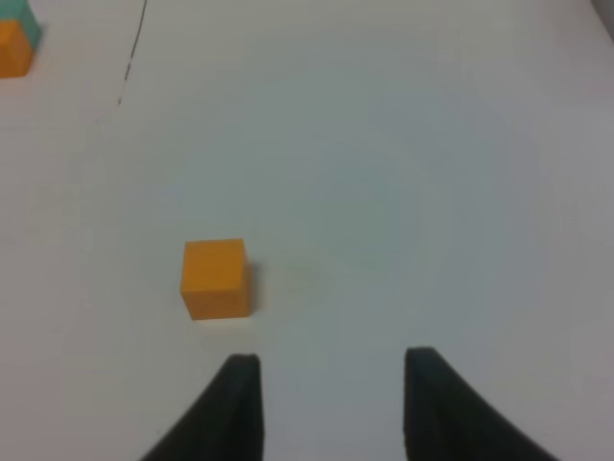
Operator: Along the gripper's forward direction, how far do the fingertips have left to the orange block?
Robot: 9.3 inches.
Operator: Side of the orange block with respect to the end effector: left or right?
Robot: Left.
